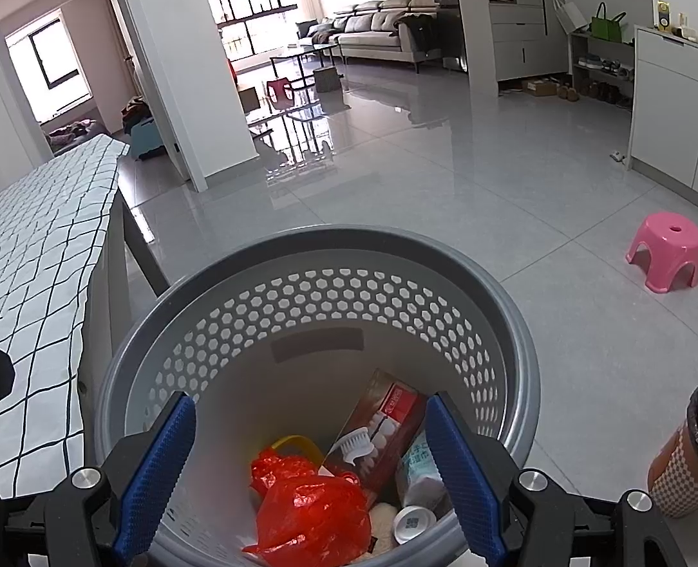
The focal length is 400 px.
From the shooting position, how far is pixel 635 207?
1.482 m

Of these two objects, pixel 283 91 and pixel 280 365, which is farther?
pixel 283 91

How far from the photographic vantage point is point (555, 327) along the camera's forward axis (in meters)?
1.089

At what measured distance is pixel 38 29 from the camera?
11.397 feet

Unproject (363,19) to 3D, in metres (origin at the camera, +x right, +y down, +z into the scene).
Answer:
(0.302, -3.774, 4.746)

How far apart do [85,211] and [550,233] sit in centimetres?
152.9

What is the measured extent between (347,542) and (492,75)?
3454mm

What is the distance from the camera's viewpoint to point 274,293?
327 millimetres

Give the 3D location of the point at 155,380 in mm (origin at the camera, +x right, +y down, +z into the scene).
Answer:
(-139, 69, 255)

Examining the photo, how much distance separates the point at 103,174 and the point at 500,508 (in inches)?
27.08

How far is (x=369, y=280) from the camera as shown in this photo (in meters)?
0.317

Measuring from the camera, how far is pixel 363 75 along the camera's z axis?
4.180 metres

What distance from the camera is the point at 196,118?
2.050 m

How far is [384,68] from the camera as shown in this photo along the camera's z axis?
4.344 meters

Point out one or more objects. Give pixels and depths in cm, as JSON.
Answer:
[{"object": "red-and-white carton", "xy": [376, 425], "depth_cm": 32.0}, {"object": "crumpled red plastic bag", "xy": [308, 512], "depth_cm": 25.3}, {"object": "grey basket", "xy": [514, 319], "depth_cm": 20.6}]

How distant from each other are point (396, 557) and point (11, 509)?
0.424ft

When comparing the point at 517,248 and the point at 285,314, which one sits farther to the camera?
the point at 517,248

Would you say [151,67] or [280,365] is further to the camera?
[151,67]
